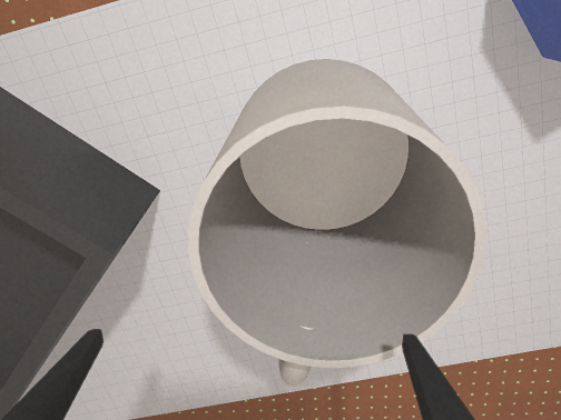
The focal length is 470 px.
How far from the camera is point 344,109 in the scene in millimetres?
117

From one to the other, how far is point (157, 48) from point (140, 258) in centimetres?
10.7

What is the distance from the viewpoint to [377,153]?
0.217 meters

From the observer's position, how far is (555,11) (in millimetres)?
163

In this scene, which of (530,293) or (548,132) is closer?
(548,132)

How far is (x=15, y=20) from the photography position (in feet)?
0.673

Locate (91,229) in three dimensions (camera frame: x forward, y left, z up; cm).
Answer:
(17.9, 7.1, -0.7)

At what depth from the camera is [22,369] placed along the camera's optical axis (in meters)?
0.201

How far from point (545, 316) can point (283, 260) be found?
0.515ft

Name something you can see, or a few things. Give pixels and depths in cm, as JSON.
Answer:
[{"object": "mug", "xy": [334, 222], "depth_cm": 23.2}]

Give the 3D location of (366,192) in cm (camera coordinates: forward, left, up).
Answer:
(22.5, -4.1, 0.8)

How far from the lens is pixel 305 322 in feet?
0.545

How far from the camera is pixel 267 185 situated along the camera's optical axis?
0.226m

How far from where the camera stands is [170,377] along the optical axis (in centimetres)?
28.4

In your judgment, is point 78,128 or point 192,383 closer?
point 78,128

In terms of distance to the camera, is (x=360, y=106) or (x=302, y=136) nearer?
(x=360, y=106)

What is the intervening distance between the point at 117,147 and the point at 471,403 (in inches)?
9.78
